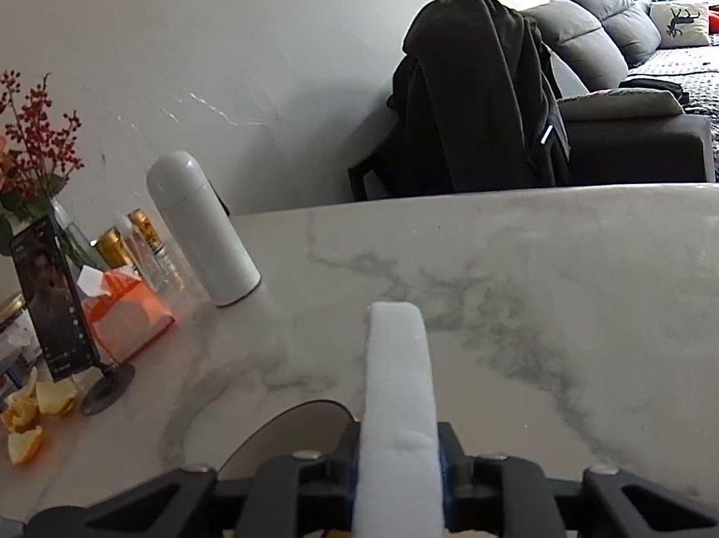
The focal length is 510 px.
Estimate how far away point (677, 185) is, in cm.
41.1
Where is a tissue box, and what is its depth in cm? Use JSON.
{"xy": [127, 311], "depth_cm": 53.9}
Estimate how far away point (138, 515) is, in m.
0.072
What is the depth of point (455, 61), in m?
0.990
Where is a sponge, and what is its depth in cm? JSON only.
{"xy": [397, 400], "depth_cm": 11.5}
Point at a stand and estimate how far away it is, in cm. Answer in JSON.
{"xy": [109, 390], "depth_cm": 50.1}
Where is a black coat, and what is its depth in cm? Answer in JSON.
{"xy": [474, 93], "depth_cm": 97.6}
